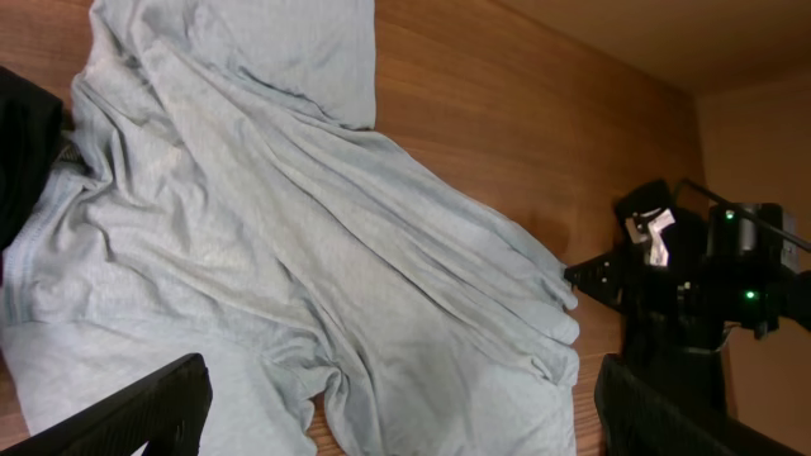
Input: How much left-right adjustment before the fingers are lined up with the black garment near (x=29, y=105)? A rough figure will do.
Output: 8 in left
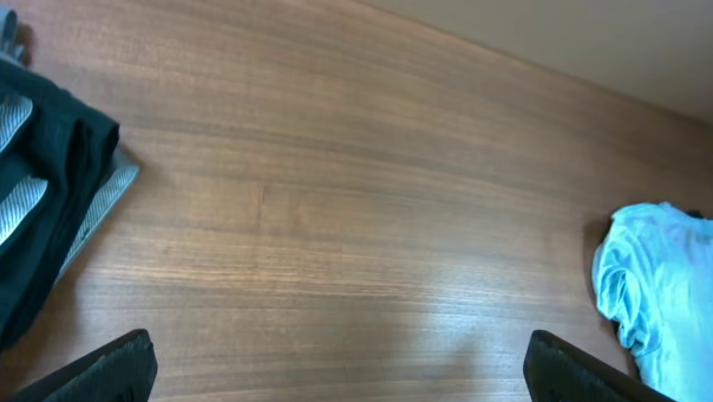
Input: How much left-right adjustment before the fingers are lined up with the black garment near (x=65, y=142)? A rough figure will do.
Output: 7 in left
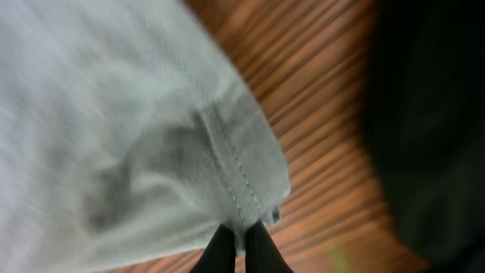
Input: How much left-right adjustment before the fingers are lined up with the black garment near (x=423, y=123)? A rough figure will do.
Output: 3 in right
